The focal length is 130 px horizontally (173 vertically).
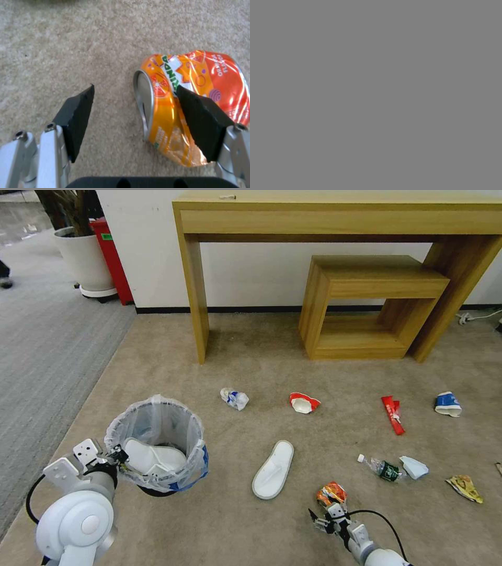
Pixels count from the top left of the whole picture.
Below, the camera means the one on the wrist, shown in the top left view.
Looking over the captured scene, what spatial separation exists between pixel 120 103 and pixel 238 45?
0.742ft

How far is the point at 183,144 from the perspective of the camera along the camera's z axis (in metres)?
0.116

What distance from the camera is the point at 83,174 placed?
11.7cm

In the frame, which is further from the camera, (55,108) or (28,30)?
(28,30)

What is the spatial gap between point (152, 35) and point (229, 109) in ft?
0.401

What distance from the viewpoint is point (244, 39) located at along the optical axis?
22.6 centimetres

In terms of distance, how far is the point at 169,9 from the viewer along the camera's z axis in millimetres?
221

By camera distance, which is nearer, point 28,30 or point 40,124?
point 40,124

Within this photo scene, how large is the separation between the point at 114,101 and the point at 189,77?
83 mm

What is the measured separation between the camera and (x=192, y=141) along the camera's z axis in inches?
4.58

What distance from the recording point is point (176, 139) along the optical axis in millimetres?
117

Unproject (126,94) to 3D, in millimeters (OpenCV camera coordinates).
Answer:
(2, 1, 152)

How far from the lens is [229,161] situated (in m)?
0.075

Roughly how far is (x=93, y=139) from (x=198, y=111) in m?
0.098

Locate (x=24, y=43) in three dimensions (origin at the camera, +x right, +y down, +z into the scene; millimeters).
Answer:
(-120, -45, 151)

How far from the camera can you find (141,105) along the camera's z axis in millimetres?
144

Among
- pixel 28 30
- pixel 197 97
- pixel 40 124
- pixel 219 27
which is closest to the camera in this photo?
pixel 197 97

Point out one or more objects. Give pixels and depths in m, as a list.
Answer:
- can (206, 71): 0.132 m
